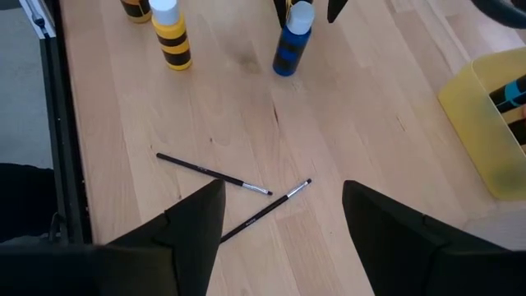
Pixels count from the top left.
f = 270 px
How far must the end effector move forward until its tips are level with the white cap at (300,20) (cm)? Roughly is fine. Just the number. 21
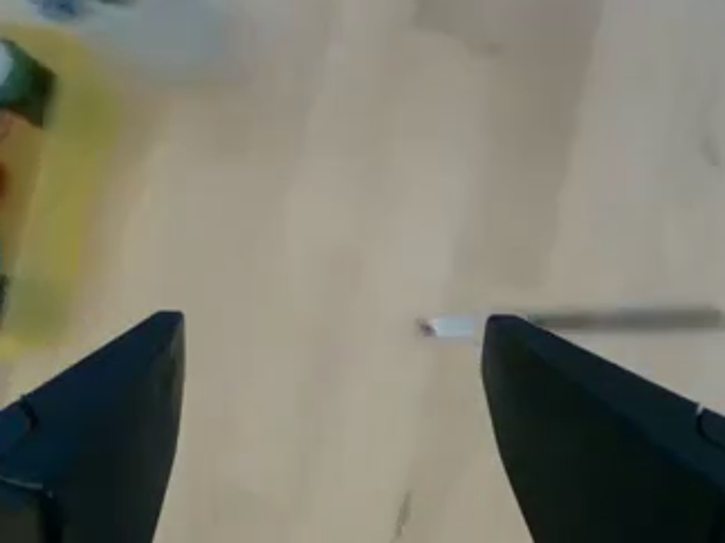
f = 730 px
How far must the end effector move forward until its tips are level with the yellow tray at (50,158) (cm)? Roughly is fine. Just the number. 30
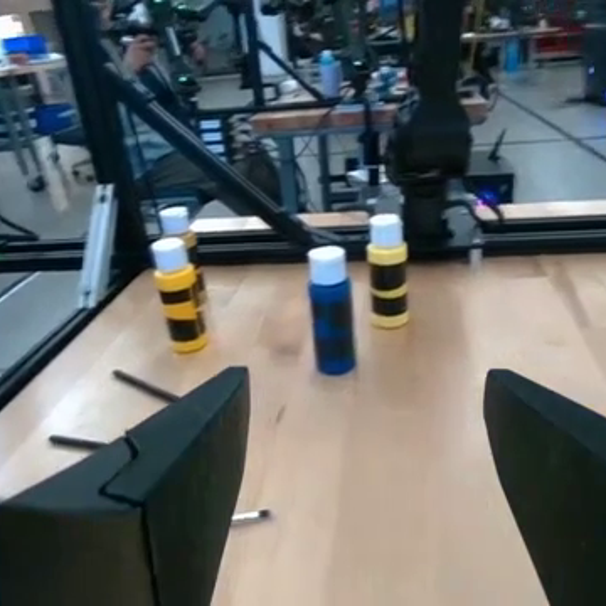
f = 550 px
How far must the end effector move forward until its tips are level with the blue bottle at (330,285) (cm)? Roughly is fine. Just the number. 29
